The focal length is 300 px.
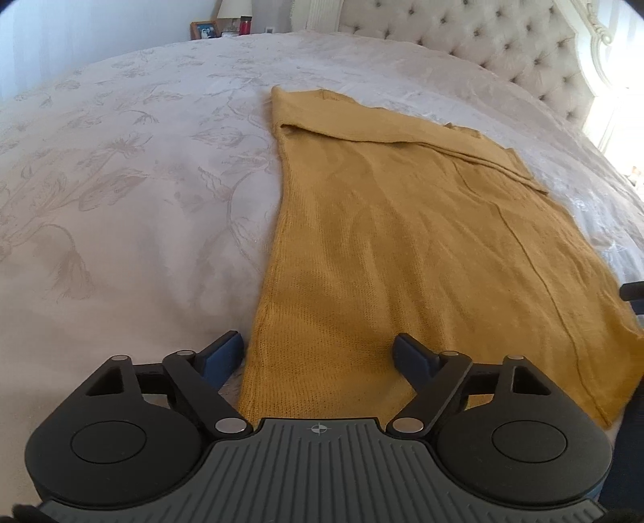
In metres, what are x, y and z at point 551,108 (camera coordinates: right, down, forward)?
(1.036, -0.718, 0.872)

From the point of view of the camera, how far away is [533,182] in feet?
1.169

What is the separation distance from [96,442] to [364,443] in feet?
0.197

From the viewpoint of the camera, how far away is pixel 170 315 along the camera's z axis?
124 millimetres

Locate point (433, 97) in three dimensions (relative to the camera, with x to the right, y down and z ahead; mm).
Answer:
(271, -406, 581)

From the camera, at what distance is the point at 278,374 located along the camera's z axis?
0.119 m

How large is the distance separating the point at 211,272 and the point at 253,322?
36 millimetres

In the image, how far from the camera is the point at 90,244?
141 millimetres

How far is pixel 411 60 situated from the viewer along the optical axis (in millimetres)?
833

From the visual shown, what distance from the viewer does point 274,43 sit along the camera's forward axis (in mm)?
771

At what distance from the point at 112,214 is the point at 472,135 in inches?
20.60

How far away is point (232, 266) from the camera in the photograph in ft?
0.490

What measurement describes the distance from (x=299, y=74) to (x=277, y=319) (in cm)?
50.4

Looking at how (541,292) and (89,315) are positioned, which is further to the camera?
(541,292)

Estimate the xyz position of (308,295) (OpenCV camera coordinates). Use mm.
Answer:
(-4, 12, 142)

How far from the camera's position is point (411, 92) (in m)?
0.563

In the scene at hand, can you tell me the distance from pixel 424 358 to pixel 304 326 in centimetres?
5.5

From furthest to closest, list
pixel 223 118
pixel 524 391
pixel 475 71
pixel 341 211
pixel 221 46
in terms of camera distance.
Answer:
pixel 475 71
pixel 221 46
pixel 223 118
pixel 341 211
pixel 524 391

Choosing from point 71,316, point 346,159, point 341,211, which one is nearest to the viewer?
point 71,316

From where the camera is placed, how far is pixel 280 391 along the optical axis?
115 millimetres

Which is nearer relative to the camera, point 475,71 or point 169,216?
point 169,216

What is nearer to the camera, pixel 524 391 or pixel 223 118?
pixel 524 391

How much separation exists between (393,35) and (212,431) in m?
1.492
